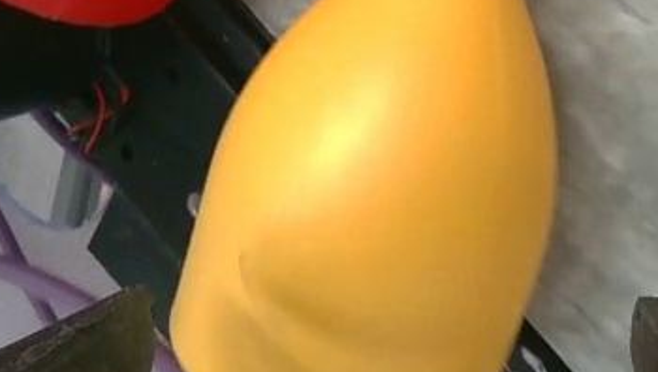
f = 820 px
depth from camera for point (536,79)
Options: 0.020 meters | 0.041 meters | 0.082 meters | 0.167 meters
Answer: 0.167 meters
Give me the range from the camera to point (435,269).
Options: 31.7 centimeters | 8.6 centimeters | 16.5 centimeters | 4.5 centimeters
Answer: 16.5 centimeters
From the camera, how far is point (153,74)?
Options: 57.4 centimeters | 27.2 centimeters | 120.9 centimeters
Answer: 27.2 centimeters
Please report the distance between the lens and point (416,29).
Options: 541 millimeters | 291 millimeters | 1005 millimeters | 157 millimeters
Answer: 157 millimeters
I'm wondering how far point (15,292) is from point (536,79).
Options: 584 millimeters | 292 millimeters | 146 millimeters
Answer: 292 millimeters
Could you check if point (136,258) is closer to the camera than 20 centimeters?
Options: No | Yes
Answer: No
